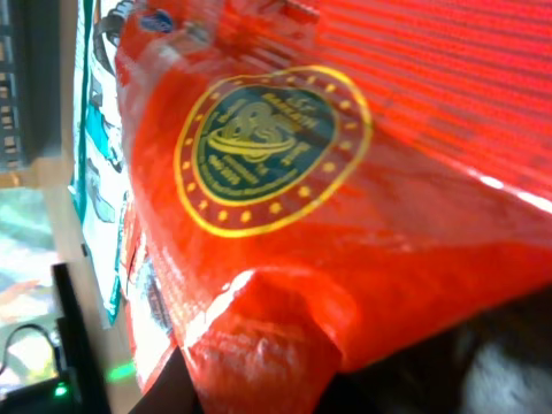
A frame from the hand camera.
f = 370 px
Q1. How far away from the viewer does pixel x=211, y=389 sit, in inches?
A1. 2.4

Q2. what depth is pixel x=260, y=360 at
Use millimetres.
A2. 64

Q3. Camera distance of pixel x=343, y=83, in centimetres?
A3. 8.0

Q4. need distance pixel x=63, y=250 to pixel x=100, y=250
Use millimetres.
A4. 367

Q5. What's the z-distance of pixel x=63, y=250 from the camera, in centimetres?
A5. 53.8

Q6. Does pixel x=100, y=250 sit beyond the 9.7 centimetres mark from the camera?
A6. yes

